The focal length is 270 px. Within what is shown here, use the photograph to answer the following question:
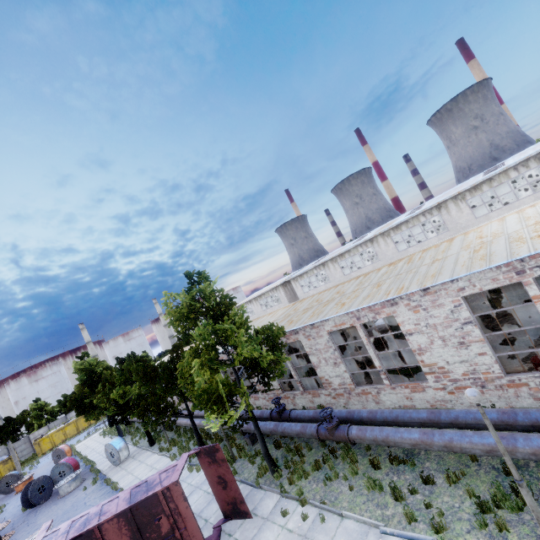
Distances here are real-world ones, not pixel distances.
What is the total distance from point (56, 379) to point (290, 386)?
87.9 metres

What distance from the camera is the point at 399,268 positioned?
14.6 meters

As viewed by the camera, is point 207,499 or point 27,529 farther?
point 27,529

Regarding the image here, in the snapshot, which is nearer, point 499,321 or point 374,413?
point 374,413

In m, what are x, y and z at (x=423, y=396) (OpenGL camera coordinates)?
(6.58, -5.46, -11.61)

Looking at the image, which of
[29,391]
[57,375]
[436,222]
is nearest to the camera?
[436,222]

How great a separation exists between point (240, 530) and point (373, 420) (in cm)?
649

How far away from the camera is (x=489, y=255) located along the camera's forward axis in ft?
31.6

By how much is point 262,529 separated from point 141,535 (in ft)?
13.5

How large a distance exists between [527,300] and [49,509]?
3711 centimetres

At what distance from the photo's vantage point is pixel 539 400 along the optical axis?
9000mm

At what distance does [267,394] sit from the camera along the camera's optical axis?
62.2 feet

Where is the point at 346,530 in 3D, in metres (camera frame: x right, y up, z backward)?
(2.32, -7.89, -8.19)

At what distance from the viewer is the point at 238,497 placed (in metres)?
10.4

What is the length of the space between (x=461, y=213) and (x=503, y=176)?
429cm

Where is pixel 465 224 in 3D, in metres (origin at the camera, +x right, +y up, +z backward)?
(19.71, 4.56, -27.25)

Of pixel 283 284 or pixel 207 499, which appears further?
pixel 283 284

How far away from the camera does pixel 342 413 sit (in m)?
12.0

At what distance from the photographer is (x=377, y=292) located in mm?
12906

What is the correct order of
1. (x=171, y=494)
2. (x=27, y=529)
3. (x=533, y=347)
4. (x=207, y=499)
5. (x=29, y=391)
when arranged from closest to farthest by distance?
1. (x=171, y=494)
2. (x=533, y=347)
3. (x=207, y=499)
4. (x=27, y=529)
5. (x=29, y=391)

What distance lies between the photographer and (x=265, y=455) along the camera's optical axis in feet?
39.4

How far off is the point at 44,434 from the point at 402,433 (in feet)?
224

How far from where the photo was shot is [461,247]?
12.1m
